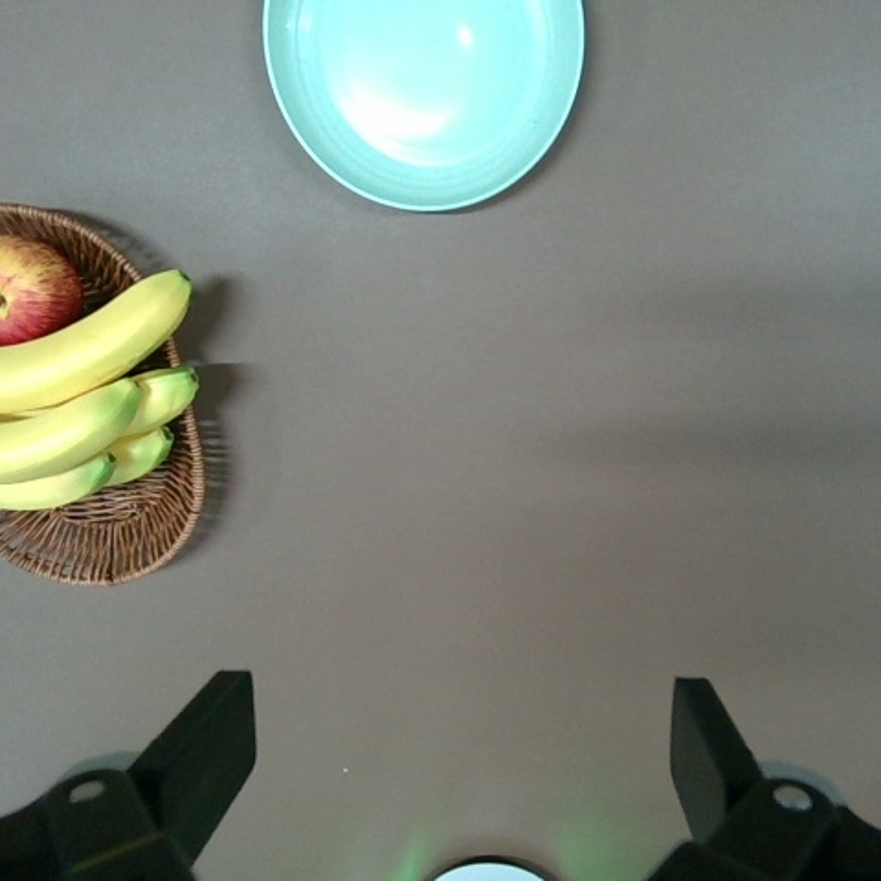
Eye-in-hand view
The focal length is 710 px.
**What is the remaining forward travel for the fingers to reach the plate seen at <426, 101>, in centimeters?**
32.1 cm.

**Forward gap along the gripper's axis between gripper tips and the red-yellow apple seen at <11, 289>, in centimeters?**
28.7 cm.

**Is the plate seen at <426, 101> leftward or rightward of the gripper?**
Left.

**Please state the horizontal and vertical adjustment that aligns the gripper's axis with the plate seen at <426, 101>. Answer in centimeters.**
Left by 4.4 cm, up by 26.1 cm.

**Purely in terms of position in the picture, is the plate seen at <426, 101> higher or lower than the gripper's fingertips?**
Higher.

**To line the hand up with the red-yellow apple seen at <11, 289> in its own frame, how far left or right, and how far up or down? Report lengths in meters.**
Left by 0.300 m, up by 0.137 m.

